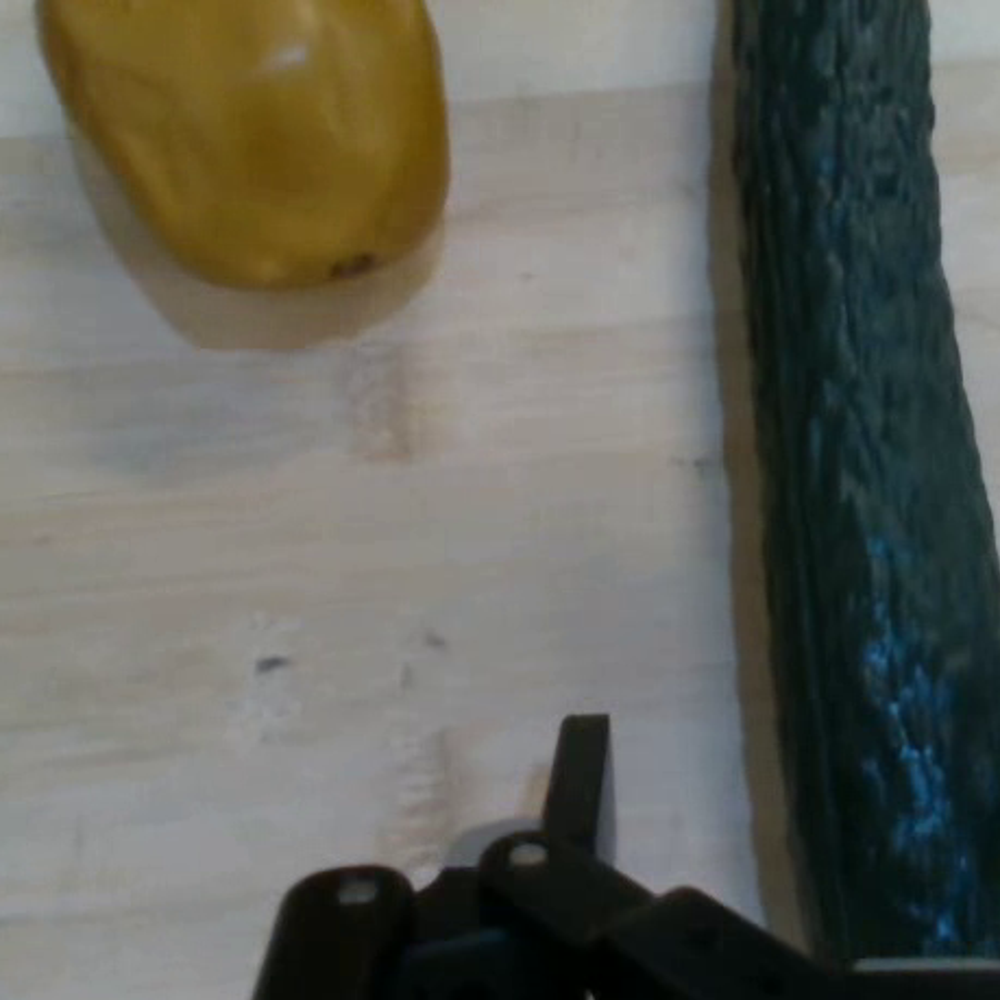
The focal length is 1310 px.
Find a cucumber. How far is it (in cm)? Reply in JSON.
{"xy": [922, 850], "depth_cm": 18.9}
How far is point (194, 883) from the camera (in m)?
0.224
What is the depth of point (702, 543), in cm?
24.1
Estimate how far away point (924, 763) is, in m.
0.192
